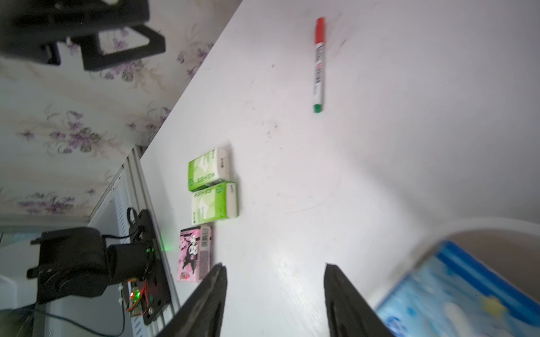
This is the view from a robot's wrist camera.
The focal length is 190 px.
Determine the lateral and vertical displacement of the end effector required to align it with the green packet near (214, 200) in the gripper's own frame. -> Left by 83 millimeters; down by 77 millimeters
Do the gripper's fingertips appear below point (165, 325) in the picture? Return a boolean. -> False
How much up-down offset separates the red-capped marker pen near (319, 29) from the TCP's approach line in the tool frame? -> Up by 132 millimeters
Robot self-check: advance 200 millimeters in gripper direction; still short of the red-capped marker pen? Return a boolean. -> True
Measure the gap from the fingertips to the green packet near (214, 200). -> 201 millimeters
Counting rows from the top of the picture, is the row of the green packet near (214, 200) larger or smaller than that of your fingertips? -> Smaller
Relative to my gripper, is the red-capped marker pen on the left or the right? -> Right
